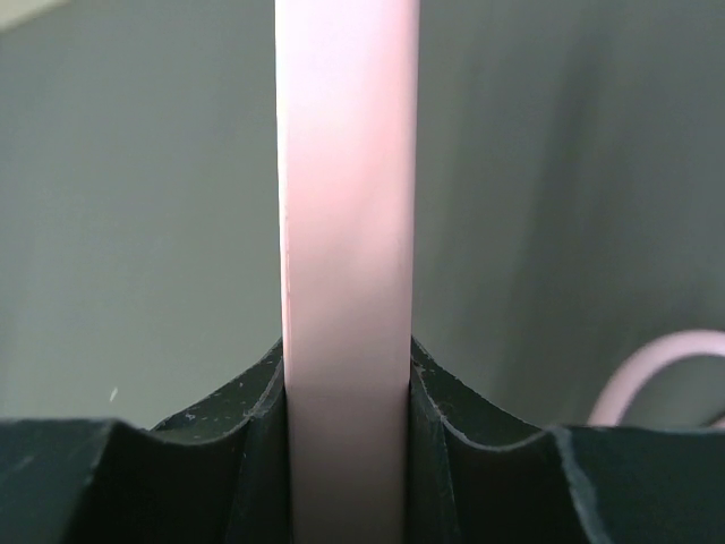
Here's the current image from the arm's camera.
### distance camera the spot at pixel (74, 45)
It's 30.2 cm away.

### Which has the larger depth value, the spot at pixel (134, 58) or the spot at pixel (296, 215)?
That's the spot at pixel (134, 58).

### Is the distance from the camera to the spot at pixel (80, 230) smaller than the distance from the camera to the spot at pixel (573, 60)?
Nope

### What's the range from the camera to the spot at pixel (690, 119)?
Close to 14.9 cm.

